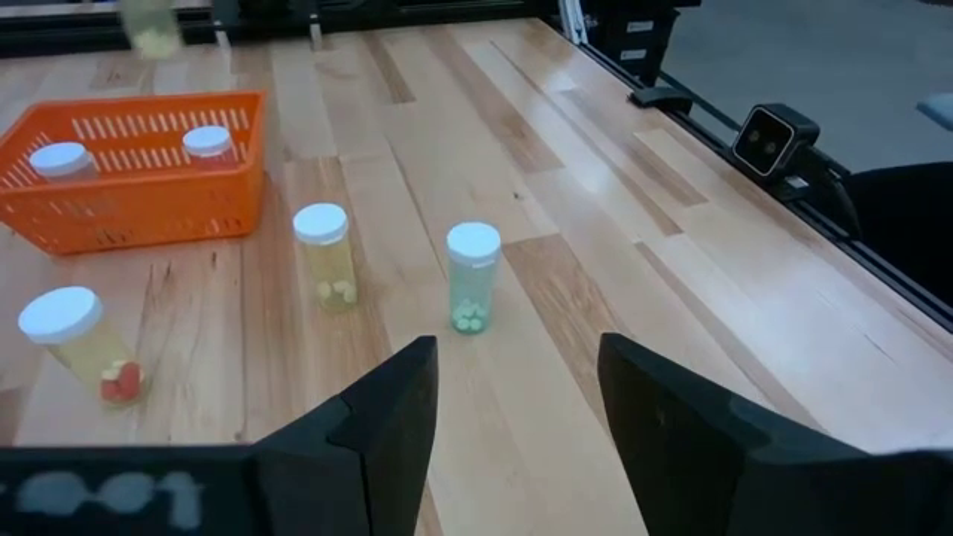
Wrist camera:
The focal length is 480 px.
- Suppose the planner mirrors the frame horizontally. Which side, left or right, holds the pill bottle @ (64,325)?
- Right
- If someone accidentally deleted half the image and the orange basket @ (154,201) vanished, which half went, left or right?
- Left
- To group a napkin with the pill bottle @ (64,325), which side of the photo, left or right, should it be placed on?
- Left
